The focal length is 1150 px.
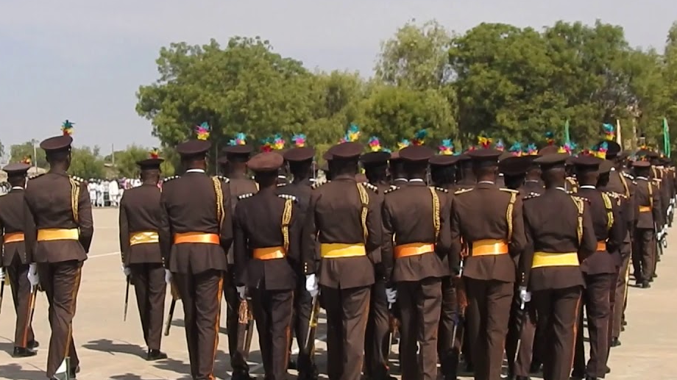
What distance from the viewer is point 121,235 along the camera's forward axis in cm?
1244

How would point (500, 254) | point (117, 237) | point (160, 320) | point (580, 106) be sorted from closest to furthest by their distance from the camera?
point (500, 254) → point (160, 320) → point (117, 237) → point (580, 106)

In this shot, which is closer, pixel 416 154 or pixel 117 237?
pixel 416 154

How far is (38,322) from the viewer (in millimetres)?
14990

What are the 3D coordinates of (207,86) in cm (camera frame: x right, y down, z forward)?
(-895, -711, 7893)

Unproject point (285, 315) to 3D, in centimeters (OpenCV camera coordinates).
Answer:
(-44, 105, 958)

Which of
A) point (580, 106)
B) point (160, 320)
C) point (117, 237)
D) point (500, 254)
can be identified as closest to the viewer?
point (500, 254)

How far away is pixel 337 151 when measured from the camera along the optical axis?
944cm

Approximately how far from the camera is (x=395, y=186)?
33.2 feet

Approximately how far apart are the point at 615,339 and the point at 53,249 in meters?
5.99

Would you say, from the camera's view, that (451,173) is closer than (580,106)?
Yes

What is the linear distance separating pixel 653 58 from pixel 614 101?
7.37 meters

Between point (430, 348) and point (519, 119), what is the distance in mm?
61456

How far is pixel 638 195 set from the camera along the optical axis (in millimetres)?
16156

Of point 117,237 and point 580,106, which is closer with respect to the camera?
point 117,237

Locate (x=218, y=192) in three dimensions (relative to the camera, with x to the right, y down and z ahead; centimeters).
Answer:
(-102, 2, 973)

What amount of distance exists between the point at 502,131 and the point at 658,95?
933 cm

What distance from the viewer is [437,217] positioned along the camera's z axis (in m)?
9.40

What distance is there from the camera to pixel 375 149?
439 inches

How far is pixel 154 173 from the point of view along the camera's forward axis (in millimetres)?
12268

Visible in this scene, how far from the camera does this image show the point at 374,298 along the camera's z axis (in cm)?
1025

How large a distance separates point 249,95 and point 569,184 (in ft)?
217

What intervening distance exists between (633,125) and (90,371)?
222ft
